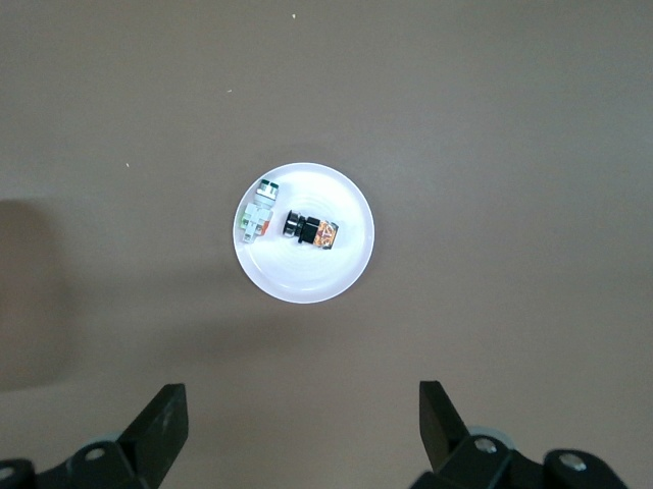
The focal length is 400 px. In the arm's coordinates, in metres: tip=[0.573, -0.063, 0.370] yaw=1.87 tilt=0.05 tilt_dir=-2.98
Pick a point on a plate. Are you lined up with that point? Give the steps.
Plate: at (296, 272)
Going straight down, the gripper lands at: (316, 272)
Gap right in the image ≈ -0.027 m
Gap up in the image ≈ 0.001 m
Image right, in the arm's axes = (cos(yaw), sin(yaw)) = (cos(1.87), sin(1.87)) = (-0.295, 0.956)
Image up, in the arm's axes = (-sin(yaw), cos(yaw)) = (-0.956, -0.295)
Move = gap right × image right + gap up × image up = -0.027 × (-0.295, 0.956) + 0.001 × (-0.956, -0.295) = (0.007, -0.026) m
New position = tip + move = (0.573, -0.063) + (0.007, -0.026) = (0.580, -0.089) m
Length of the move = √(0.007² + (-0.026)²) = 0.027 m
Lined up (within 0.02 m)? 0.027 ≥ 0.02, so no
